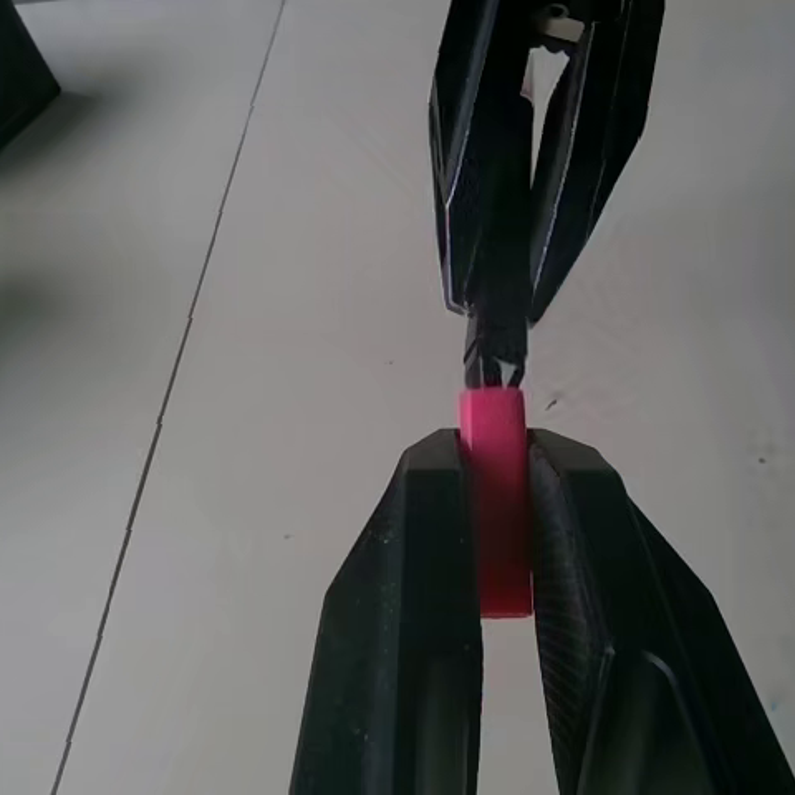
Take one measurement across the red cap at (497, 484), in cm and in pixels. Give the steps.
Actual size ≈ 3.3 cm
Edge pixels: (489, 388), (509, 616)
Size in pixels = √((509 - 489)² + (616 - 388)²) = 229 px
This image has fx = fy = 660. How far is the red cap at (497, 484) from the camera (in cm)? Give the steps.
Depth = focal length · actual size / size in pixels = 660 · 3.3 / 229 = 9.5 cm
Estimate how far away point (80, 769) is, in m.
0.178
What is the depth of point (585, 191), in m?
0.112
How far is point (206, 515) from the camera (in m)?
0.222
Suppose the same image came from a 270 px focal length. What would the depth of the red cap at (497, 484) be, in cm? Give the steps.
Depth = focal length · actual size / size in pixels = 270 · 3.3 / 229 = 3.9 cm
